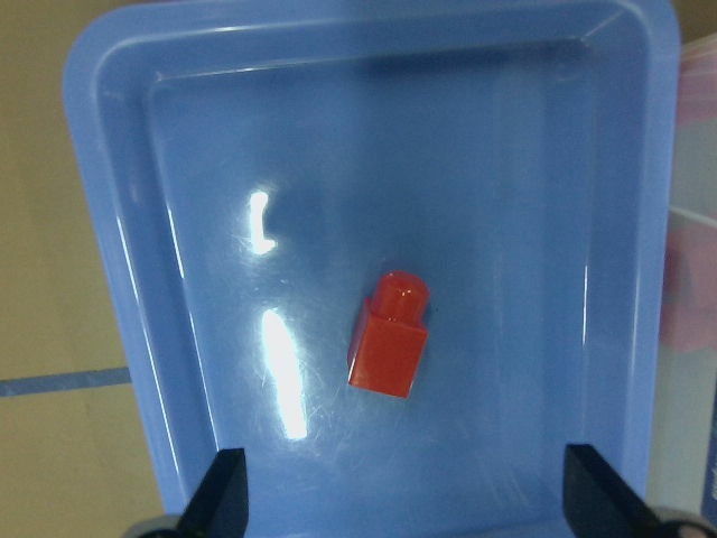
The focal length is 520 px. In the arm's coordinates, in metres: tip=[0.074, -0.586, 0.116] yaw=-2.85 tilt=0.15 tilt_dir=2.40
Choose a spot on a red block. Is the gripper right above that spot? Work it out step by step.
Red block: at (389, 333)
Where the gripper would land: (373, 345)
Gap right in the image: about 0.008 m
Gap up in the image: about 0.006 m
Image right, in the arm's axes = (cos(yaw), sin(yaw)) = (cos(-2.85), sin(-2.85)) = (-0.958, -0.287)
Image up, in the arm's axes = (-sin(yaw), cos(yaw)) = (0.287, -0.958)
Move = gap right * image right + gap up * image up = 0.008 * (-0.958, -0.287) + 0.006 * (0.287, -0.958) = (-0.006, -0.008) m
New position = tip + move = (0.074, -0.586) + (-0.006, -0.008) = (0.068, -0.594) m
Distance to move = sqrt((-0.006)^2 + (-0.008)^2) = 0.010 m
Lined up (within 0.02 m)? 0.010 < 0.02, so yes
